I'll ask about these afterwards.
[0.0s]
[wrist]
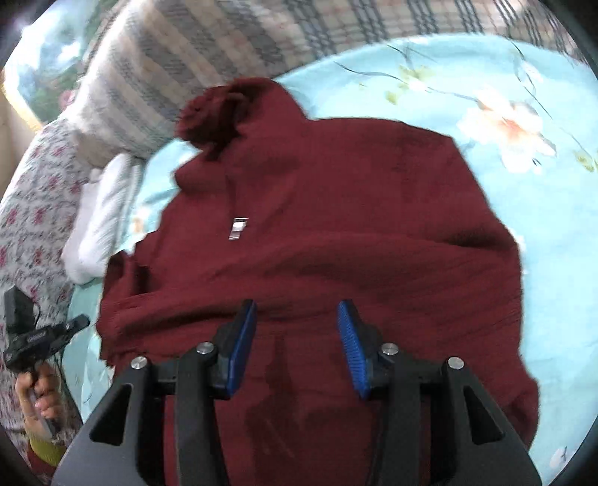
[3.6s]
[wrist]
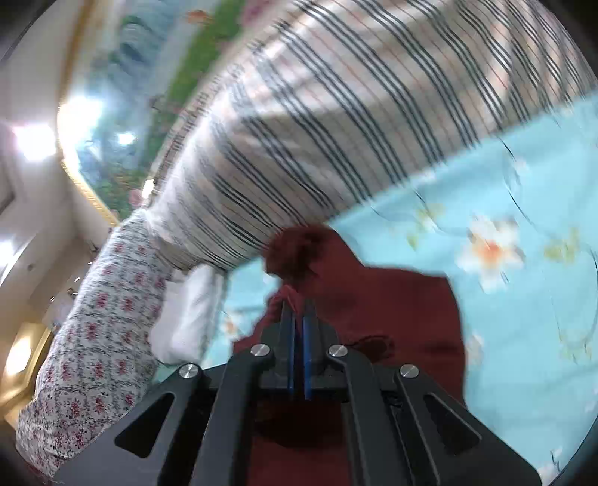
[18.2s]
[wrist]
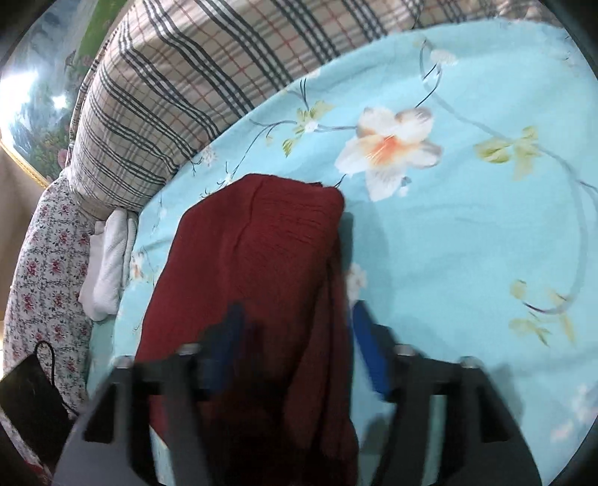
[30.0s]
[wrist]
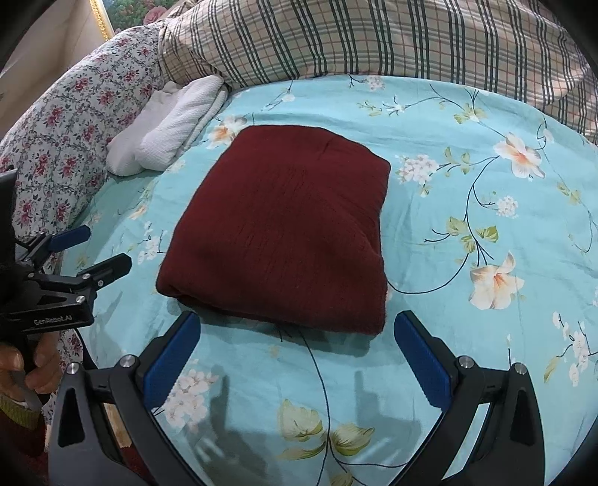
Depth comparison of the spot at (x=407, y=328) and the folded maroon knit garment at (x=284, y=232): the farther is the folded maroon knit garment at (x=284, y=232).
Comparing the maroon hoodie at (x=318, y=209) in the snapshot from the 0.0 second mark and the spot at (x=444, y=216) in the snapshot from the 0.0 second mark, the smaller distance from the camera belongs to the spot at (x=444, y=216) in the snapshot from the 0.0 second mark.
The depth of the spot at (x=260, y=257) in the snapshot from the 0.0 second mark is 6.7 in.
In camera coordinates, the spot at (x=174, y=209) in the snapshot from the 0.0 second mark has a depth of 11.8 in.
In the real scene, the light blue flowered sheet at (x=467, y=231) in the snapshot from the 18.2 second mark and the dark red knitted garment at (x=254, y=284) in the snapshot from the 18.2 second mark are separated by 5.6 in, point to point.
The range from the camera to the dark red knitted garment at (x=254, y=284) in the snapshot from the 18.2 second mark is 5.7 in.
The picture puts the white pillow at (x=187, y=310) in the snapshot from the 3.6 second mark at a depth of 25.4 in.
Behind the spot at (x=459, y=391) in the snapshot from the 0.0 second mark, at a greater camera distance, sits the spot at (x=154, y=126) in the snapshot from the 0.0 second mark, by 12.7 in.
